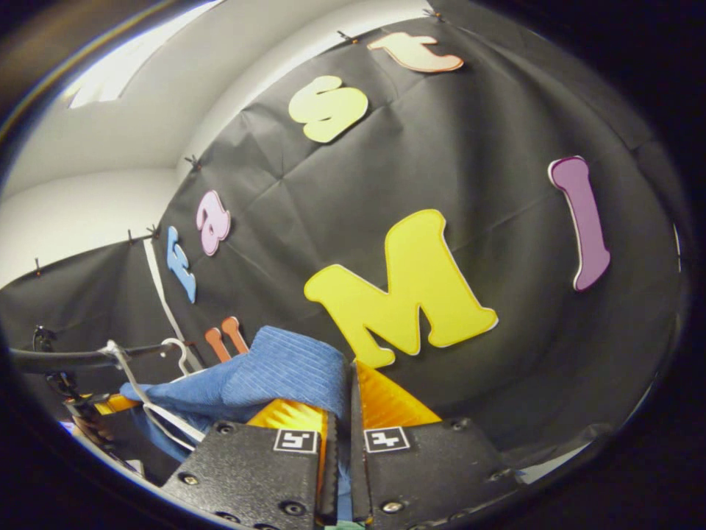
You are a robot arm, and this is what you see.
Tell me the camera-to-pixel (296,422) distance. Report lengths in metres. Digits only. 0.072
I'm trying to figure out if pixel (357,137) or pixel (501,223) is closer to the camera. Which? pixel (501,223)
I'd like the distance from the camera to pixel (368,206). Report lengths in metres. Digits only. 0.453
